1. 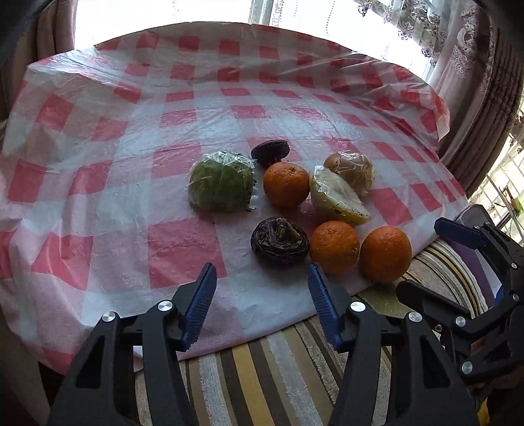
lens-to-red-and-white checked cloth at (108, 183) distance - 0.168 meters
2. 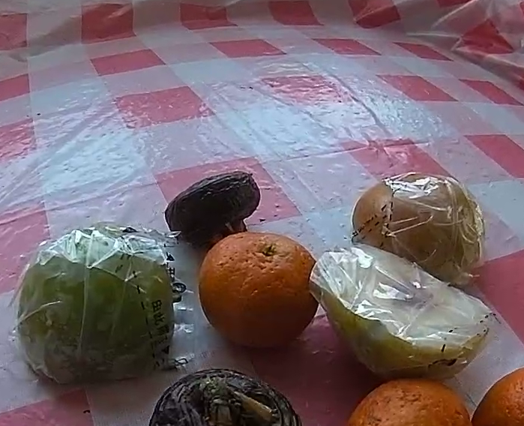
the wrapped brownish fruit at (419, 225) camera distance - 0.185 meters
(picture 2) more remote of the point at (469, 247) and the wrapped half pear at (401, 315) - the point at (469, 247)
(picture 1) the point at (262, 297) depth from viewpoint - 0.130 meters
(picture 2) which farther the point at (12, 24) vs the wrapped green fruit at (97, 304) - the point at (12, 24)
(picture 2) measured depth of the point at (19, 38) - 0.402 meters
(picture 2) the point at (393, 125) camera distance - 0.318 meters
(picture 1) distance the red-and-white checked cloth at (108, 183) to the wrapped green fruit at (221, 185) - 0.136 meters
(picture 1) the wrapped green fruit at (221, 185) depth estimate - 0.151 meters
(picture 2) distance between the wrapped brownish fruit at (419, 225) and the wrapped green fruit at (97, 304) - 0.129 meters
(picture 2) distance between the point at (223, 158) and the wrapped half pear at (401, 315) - 0.153 meters
